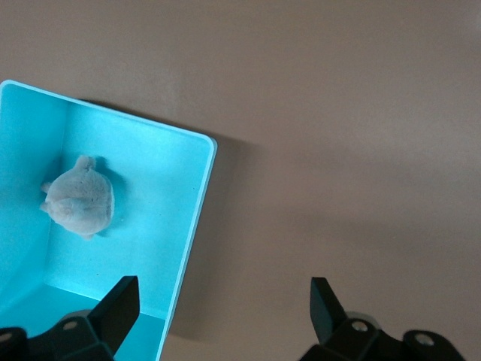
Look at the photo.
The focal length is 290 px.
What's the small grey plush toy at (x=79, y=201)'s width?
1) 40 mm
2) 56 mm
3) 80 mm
3)
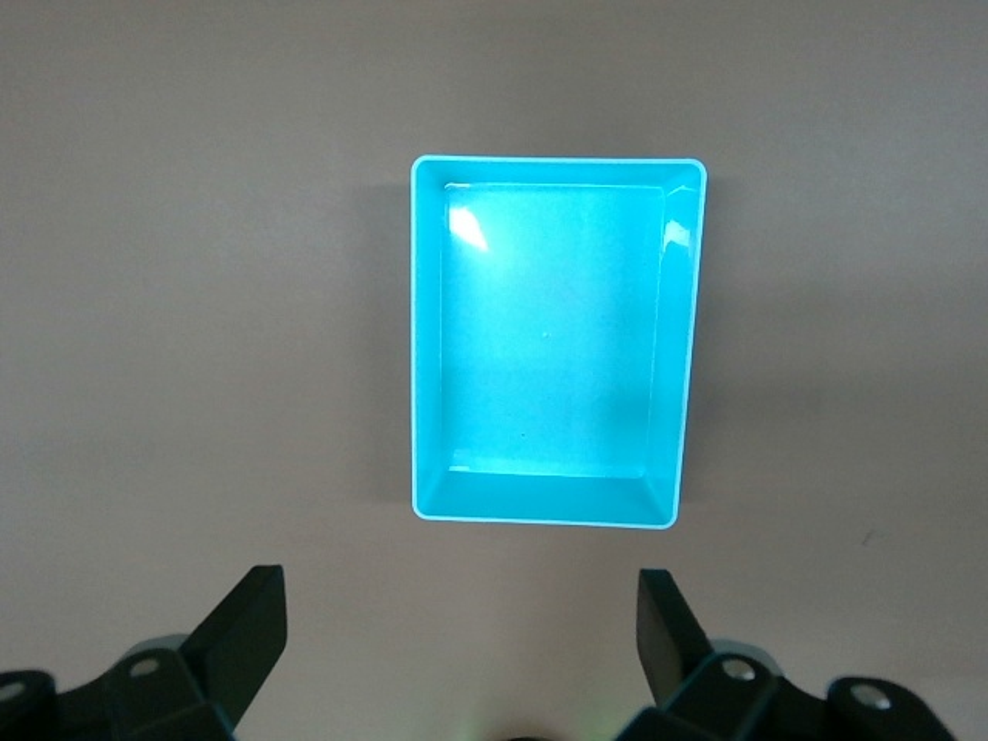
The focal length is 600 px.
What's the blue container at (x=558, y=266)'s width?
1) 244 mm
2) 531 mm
1)
